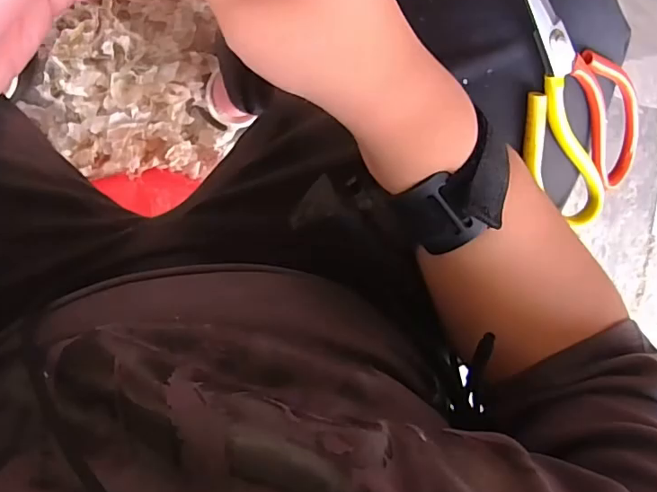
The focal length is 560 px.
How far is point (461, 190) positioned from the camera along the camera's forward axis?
233 mm

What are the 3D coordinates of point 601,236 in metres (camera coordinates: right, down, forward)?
(0.571, -0.036, 1.050)

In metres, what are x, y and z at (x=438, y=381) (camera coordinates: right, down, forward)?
(0.062, 0.072, 0.296)

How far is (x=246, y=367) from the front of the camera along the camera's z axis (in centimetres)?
22.6

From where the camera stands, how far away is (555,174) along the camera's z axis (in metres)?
0.306

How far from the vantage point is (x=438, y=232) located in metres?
0.244

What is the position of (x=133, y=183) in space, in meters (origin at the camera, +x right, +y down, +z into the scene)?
(-0.226, -0.077, 0.622)

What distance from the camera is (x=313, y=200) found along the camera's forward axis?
27.6 centimetres

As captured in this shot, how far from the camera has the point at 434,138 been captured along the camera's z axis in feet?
0.728

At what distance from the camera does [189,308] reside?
0.801 ft

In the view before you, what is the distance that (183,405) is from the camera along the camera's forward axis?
0.589 feet

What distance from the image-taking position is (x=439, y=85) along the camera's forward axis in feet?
0.717
